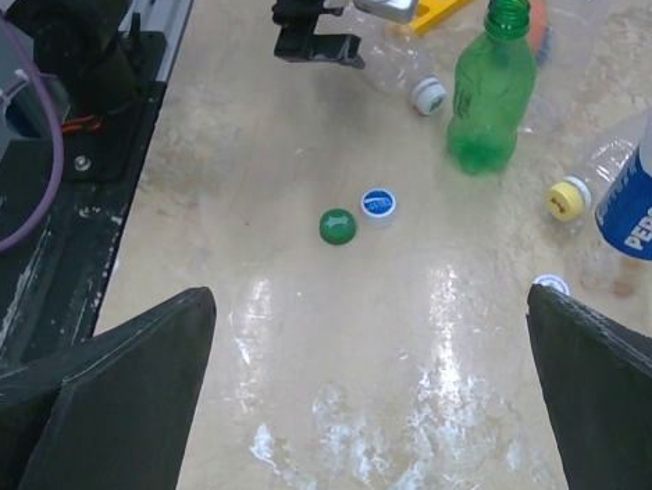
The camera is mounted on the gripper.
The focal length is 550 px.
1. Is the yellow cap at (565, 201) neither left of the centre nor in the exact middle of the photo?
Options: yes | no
yes
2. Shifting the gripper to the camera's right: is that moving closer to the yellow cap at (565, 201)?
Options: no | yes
yes
